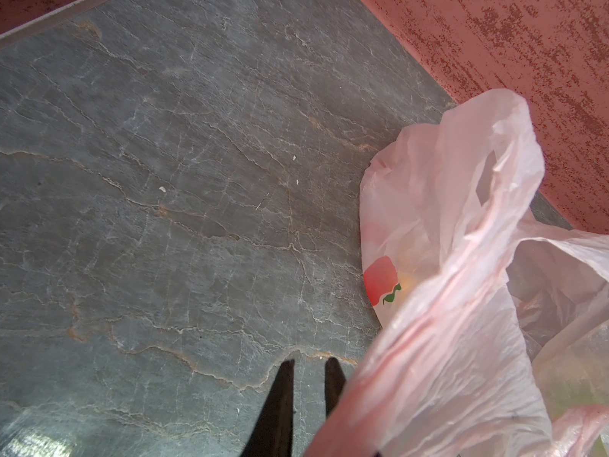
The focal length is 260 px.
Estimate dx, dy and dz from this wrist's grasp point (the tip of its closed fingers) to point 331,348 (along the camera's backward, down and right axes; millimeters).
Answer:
(-167, 64, 27)

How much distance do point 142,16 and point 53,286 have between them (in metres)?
0.263

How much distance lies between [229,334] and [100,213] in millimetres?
140

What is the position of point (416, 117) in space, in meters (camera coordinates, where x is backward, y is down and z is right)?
(-0.442, -0.180, 0.195)

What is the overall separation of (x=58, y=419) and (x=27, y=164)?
0.566 feet

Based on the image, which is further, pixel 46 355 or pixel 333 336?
pixel 333 336

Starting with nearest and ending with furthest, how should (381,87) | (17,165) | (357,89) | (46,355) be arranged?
1. (46,355)
2. (17,165)
3. (357,89)
4. (381,87)

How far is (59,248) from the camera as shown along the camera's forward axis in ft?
0.640

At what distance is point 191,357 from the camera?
211mm

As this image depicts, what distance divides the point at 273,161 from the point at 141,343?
0.201 meters

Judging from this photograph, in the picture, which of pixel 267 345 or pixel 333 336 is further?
pixel 333 336

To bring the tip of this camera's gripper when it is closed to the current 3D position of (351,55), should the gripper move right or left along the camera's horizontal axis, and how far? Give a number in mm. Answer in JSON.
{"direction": "right", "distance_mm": 74}

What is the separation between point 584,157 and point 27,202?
84.3 centimetres

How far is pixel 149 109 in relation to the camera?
25.1cm

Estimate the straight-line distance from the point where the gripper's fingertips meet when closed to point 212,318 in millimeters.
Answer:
155

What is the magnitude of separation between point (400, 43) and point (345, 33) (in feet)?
0.451

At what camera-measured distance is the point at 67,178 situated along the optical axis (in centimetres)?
20.9

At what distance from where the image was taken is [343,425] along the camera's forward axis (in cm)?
6.5

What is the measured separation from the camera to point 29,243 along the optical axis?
0.619 feet

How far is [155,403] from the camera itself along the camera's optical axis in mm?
194

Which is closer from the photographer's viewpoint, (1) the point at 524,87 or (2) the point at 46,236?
(2) the point at 46,236

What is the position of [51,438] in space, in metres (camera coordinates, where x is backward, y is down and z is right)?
(-0.168, 0.125, -0.161)

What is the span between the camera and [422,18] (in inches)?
18.47

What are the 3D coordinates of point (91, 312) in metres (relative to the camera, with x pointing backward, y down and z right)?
(-0.193, 0.058, -0.156)

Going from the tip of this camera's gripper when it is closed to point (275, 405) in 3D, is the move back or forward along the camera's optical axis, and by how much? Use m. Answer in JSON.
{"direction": "back", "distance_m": 0.022}

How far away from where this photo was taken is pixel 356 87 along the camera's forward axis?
394 mm

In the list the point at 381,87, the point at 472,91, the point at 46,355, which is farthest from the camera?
the point at 472,91
